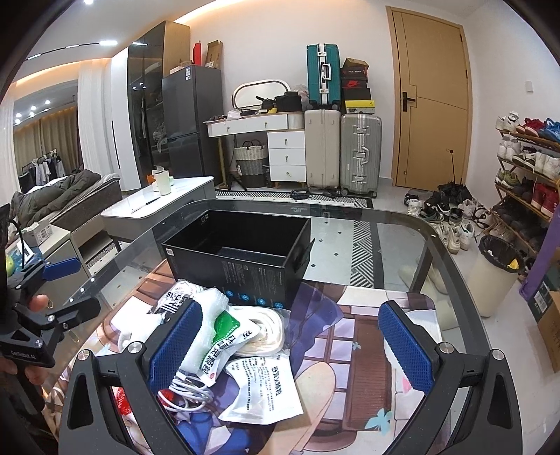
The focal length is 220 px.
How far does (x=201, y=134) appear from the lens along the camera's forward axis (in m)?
1.854

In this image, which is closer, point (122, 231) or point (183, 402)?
point (183, 402)

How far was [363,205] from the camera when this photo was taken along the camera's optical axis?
1.617 metres

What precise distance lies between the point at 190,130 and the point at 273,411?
2357 mm

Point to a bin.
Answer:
(496,273)

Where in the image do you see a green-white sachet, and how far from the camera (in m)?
(217, 336), 0.185 m

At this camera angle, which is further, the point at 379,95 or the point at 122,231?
the point at 379,95

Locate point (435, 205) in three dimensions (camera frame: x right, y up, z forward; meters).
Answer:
(1.212, 0.311, 1.483)

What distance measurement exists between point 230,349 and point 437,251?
398 millimetres

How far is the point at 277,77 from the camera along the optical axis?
1765 millimetres

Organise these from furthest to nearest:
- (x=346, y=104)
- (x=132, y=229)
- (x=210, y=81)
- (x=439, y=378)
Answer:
1. (x=210, y=81)
2. (x=346, y=104)
3. (x=132, y=229)
4. (x=439, y=378)

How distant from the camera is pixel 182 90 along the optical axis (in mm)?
1583

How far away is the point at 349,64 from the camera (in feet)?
4.418

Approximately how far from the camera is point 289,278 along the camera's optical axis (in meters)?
0.228

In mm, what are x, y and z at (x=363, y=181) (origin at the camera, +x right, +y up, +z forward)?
(615, 521, 1702)

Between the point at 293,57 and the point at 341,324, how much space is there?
2.431 m

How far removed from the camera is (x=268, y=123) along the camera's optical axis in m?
1.669

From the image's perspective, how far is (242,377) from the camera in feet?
0.523

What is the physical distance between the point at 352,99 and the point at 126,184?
10.737 feet

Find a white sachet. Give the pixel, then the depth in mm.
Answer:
(262, 391), 152 mm
